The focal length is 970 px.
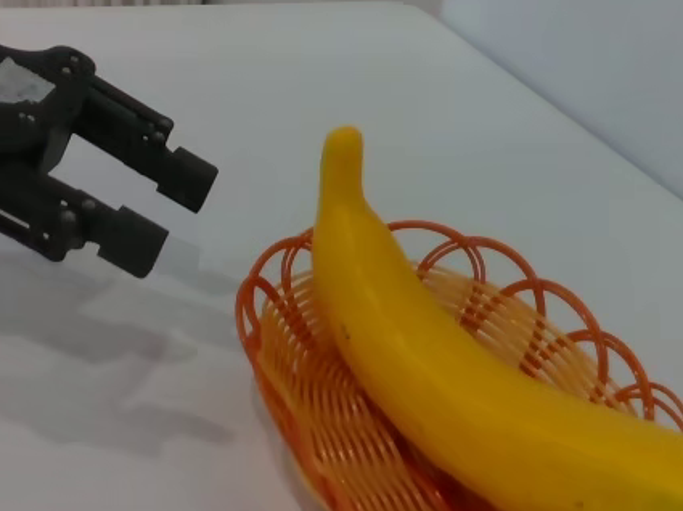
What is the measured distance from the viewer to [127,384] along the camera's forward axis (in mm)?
344

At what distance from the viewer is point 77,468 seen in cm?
30.9

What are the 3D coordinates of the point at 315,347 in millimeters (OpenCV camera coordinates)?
(-9, 33, 349)

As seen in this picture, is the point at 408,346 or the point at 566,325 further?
the point at 566,325

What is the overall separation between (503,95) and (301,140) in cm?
16.2

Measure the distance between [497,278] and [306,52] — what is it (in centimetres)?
26.1

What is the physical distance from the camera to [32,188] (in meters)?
0.293

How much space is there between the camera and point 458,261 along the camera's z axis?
44.3cm

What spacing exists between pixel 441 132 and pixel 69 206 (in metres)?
0.304

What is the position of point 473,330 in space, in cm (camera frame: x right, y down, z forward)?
(4.9, 2.8, 36.5)

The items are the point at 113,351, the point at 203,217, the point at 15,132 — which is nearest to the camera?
the point at 15,132

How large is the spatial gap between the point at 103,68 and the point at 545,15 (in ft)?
0.936

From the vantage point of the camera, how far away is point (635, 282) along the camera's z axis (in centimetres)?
45.0

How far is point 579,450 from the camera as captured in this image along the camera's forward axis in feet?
0.864

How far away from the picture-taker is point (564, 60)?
2.047 ft

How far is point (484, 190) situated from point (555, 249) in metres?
0.058

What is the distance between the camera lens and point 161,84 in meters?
0.562

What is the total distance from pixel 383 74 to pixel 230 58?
0.098 metres

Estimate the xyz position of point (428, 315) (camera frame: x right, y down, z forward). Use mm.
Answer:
(28, 19, 315)

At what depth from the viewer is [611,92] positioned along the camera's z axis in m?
0.591

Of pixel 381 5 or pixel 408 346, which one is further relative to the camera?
pixel 381 5

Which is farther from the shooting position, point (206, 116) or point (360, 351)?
point (206, 116)

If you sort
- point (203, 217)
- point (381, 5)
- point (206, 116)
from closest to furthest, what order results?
1. point (203, 217)
2. point (206, 116)
3. point (381, 5)
